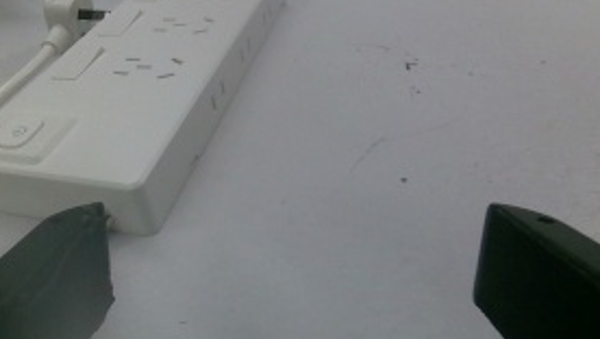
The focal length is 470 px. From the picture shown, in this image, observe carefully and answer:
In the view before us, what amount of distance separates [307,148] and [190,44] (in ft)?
0.266

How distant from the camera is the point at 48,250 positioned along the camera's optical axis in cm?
7.4

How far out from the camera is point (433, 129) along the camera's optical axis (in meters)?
0.211

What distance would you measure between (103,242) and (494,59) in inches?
8.71

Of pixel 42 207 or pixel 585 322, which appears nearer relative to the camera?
pixel 585 322

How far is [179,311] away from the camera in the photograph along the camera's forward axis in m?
0.146

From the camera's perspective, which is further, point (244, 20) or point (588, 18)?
point (588, 18)

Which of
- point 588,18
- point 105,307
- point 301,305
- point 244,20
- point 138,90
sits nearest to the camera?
point 105,307

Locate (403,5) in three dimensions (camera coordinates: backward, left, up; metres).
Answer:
(-0.306, -0.063, 0.101)

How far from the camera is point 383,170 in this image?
0.193m

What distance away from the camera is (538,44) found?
10.20 inches

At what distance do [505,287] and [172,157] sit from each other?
0.412 feet

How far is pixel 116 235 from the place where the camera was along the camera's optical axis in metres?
0.171

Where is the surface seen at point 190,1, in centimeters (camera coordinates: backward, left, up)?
(-27.0, 6.3, 9.6)

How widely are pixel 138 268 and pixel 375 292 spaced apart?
81 mm

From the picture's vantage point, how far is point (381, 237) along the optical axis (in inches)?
6.55

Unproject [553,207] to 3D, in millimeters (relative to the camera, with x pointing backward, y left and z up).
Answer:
(-174, -88, -14)

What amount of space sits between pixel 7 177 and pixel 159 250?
0.211 feet

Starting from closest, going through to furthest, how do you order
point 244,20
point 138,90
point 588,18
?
1. point 138,90
2. point 244,20
3. point 588,18

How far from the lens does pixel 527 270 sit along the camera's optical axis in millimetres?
81

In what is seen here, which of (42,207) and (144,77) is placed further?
(144,77)

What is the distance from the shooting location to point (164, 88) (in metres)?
0.200

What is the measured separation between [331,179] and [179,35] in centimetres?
11.3
